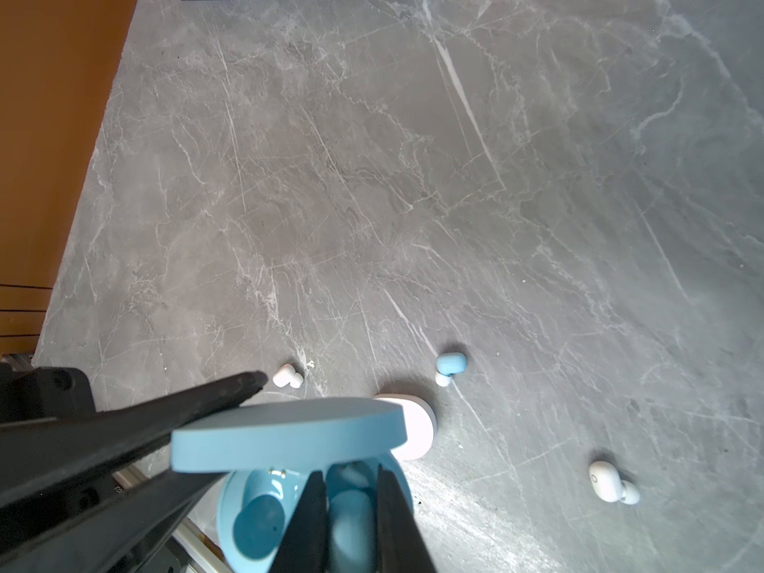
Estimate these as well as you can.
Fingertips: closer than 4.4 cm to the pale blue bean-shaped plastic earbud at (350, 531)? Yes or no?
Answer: Yes
